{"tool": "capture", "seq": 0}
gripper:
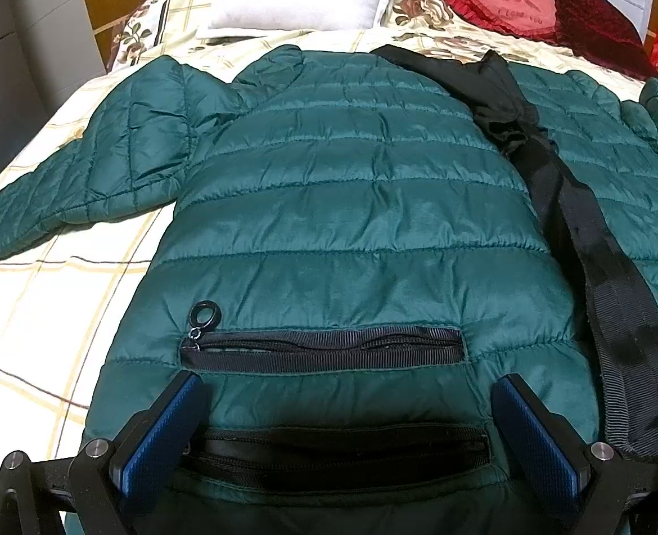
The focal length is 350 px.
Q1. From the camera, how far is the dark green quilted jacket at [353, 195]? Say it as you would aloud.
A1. Seven inches

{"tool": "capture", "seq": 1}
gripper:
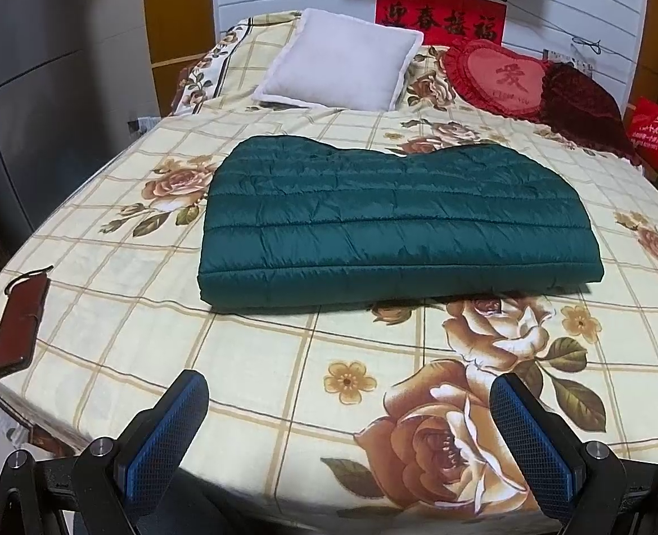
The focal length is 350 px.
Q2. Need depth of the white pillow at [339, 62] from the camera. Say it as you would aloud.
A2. Thirty-four inches

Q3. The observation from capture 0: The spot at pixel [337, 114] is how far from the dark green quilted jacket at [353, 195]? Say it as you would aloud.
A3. Four inches

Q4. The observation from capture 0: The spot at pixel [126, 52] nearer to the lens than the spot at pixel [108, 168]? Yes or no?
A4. No

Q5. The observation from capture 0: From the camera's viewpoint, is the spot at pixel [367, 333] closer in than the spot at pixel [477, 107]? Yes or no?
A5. Yes

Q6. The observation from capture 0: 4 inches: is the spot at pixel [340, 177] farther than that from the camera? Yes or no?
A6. Yes

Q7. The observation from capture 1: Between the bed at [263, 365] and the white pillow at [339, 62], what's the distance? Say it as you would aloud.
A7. Thirty-five inches

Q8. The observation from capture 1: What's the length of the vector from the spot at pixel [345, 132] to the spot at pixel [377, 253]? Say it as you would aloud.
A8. Twenty inches

